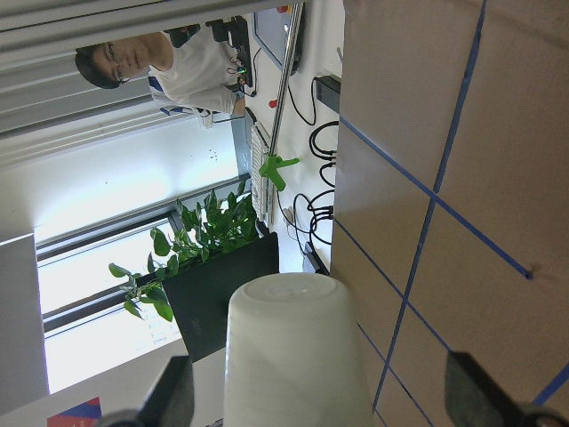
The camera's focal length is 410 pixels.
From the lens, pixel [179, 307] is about 42.5 inches away.
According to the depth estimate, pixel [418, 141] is 21.7 inches from the camera.
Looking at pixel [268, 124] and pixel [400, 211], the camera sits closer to pixel [400, 211].
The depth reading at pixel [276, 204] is 56.4 inches.
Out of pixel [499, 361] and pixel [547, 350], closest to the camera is pixel [547, 350].
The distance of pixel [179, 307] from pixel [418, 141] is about 30.5 inches.
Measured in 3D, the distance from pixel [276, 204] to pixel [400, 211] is 32.1 inches.
